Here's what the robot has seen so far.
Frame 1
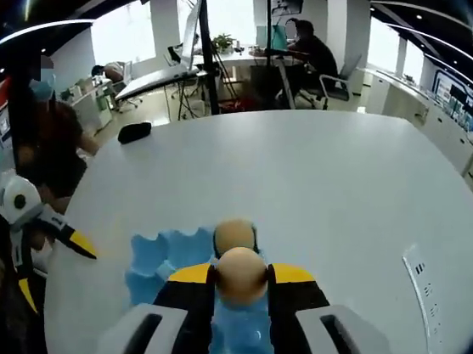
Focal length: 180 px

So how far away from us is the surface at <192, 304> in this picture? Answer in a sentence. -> It's roughly 2.4 inches from the lens.
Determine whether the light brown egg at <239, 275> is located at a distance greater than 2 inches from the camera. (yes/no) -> yes
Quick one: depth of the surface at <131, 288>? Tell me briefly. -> Estimated at 5.1 inches.
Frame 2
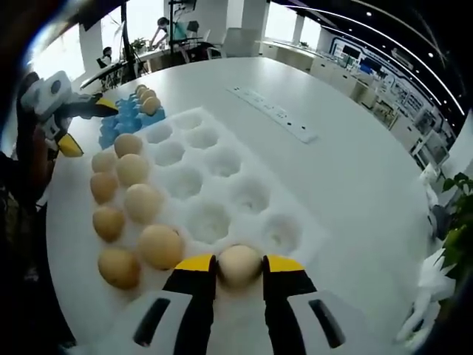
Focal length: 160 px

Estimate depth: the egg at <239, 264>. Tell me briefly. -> Maybe 3.8 inches.
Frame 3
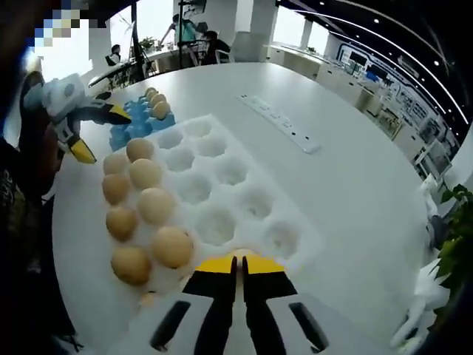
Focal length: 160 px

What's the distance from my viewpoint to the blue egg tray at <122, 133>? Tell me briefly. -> Roughly 9.7 inches.
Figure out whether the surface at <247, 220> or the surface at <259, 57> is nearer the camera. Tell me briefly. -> Going with the surface at <247, 220>.
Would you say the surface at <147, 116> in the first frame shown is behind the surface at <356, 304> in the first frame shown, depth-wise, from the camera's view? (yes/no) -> yes
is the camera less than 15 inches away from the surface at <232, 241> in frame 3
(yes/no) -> yes
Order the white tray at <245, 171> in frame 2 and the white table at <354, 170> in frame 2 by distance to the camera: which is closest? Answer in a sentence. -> It looks like the white tray is nearer.
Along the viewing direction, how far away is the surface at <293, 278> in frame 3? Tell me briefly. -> 6.2 inches, roughly.
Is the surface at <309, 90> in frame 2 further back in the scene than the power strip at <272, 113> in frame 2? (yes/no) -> yes
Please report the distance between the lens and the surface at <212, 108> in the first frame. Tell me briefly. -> Around 27.6 inches.
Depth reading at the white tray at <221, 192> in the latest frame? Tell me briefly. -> Looks like 7.3 inches.
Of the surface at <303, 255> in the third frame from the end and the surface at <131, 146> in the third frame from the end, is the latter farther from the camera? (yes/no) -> yes
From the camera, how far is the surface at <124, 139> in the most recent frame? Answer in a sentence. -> It's 9.3 inches away.
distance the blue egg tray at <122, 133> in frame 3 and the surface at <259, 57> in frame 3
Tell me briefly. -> Roughly 89.0 inches in a straight line.
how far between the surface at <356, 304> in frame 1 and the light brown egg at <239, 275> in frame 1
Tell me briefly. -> Just about 6.3 inches.
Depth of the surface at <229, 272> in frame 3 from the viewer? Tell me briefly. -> Depth: 3.4 inches.
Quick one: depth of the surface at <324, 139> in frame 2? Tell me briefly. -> Maybe 11.5 inches.
